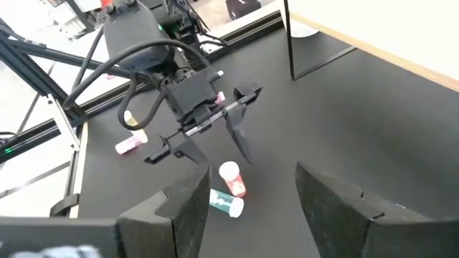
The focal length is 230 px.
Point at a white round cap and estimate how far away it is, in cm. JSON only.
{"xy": [228, 171], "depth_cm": 31.3}
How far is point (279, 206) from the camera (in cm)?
32.3
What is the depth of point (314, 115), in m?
0.415
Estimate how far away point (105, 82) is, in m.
0.738
